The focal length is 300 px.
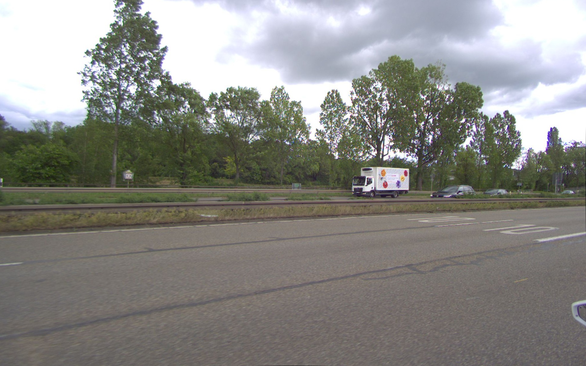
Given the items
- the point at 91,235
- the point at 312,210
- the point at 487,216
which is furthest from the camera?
the point at 487,216

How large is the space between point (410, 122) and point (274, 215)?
42.9 meters

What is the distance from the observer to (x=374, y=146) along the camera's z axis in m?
51.4

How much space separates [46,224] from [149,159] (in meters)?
25.4

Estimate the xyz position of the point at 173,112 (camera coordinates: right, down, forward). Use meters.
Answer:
(-13.74, -7.93, 33.85)

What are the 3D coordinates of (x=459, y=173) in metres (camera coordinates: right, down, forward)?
(38.75, -2.65, 70.86)

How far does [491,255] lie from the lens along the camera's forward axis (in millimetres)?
6372

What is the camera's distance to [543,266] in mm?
5578

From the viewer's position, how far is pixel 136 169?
38.6 meters

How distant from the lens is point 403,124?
1803 inches

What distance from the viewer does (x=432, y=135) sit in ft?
176

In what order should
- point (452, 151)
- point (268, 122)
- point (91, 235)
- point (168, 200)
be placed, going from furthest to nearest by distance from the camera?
point (452, 151) → point (268, 122) → point (168, 200) → point (91, 235)

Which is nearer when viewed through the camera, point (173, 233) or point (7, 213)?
point (173, 233)

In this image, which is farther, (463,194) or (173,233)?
(463,194)

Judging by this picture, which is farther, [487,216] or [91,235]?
[487,216]

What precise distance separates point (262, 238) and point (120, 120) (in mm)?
26960

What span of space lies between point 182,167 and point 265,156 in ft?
32.5

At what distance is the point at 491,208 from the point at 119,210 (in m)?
21.5

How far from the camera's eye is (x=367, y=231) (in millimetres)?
9147

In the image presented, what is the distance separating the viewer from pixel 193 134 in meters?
31.8

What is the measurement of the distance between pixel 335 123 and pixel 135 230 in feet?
126

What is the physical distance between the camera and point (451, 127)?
5143 centimetres

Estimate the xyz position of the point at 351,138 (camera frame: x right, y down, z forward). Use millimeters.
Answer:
(8862, -7198, 47667)
